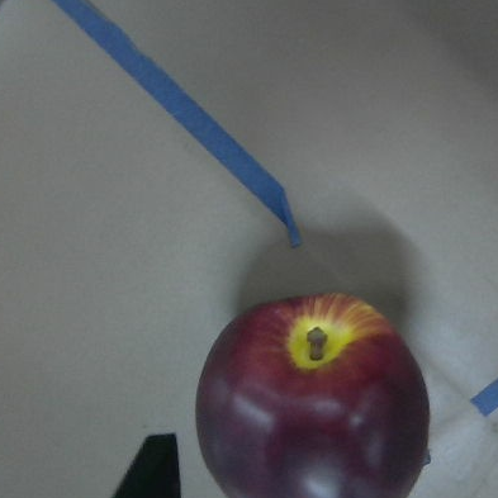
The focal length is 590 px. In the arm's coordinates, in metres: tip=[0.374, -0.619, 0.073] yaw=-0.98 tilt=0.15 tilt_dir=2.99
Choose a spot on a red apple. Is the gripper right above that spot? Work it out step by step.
Red apple: pixel (312, 406)
Where the gripper would land: (354, 432)
Error right in the image ~ -0.011 m
Error up in the image ~ 0.006 m
Image right, in the arm's axes = (cos(yaw), sin(yaw)) = (cos(-0.98), sin(-0.98)) = (0.557, -0.830)
Image up, in the arm's axes = (-sin(yaw), cos(yaw)) = (0.830, 0.557)
Move = error right * image right + error up * image up = -0.011 * (0.557, -0.830) + 0.006 * (0.830, 0.557) = (-0.001, 0.012) m
Target = tip + move = (0.374, -0.619) + (-0.001, 0.012) = (0.373, -0.607) m
Length of the move = sqrt((-0.001)**2 + 0.012**2) = 0.012 m
Lined up (within 0.02 m)? 0.012 < 0.02, so yes
